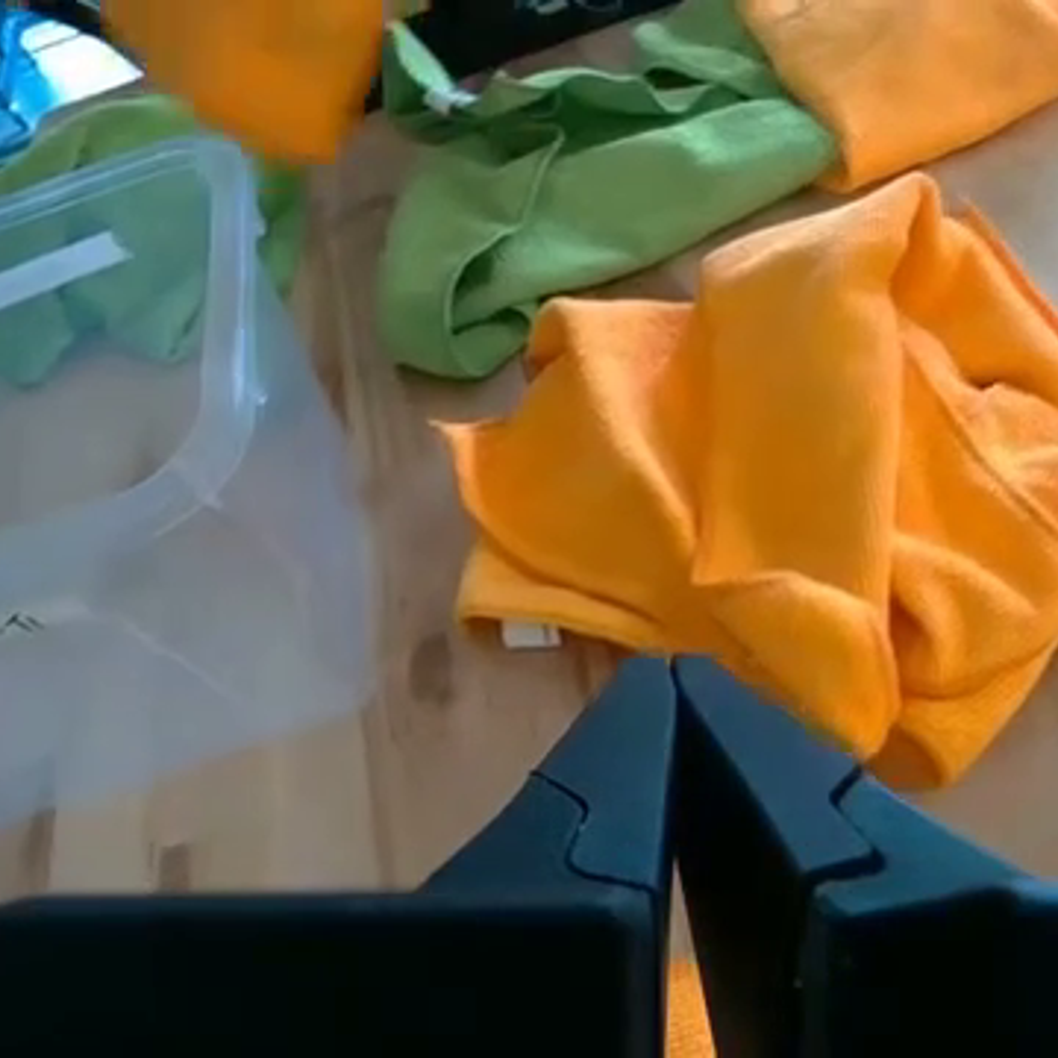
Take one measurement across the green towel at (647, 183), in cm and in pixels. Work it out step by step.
Actual size ≈ 21.5 cm
Edges: (396, 204), (824, 169)
Apparent size = √((824 − 396)² + (204 − 169)²) = 429 px
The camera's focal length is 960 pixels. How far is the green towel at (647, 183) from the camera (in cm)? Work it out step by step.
Distance = focal length × actual size / apparent size = 960 × 21.5 / 429 = 48.1 cm
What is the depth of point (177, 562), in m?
0.268
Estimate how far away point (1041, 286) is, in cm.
41.0
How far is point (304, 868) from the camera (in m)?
0.328
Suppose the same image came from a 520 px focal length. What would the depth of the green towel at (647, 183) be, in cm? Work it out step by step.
Distance = focal length × actual size / apparent size = 520 × 21.5 / 429 = 26.1 cm
